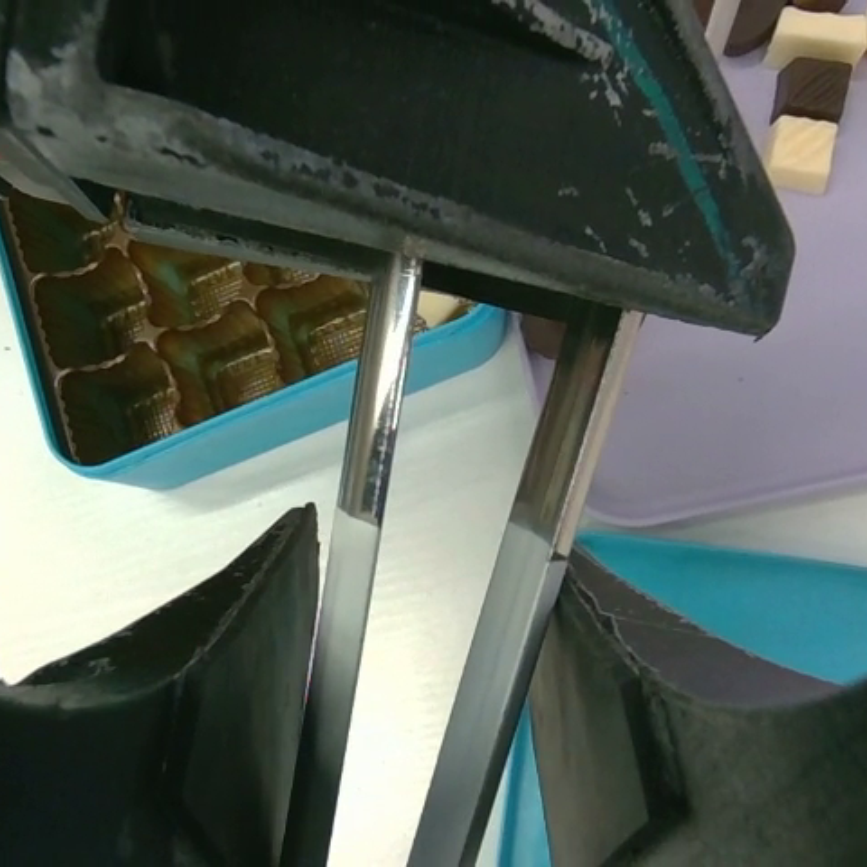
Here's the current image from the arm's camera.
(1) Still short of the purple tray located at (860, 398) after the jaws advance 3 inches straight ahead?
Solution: Yep
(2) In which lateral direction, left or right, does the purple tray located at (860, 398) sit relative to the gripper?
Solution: Right
